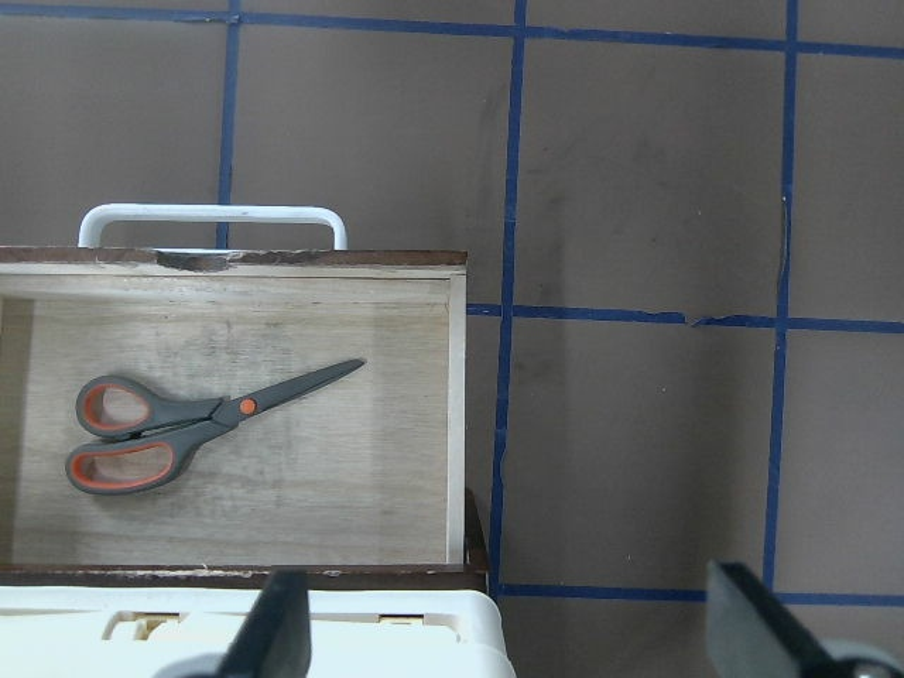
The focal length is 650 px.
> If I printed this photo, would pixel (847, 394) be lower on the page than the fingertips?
no
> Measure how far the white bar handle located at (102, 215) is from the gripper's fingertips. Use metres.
~0.376 m
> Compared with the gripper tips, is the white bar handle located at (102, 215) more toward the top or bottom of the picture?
top
